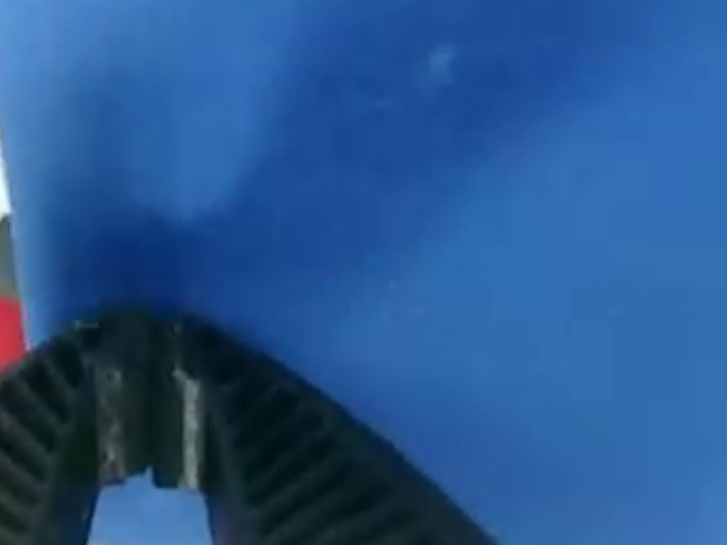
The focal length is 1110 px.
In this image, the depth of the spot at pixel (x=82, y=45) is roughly 130 millimetres.
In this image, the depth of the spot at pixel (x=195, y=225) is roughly 145 millimetres.
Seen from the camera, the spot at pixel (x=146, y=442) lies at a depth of 128 millimetres.
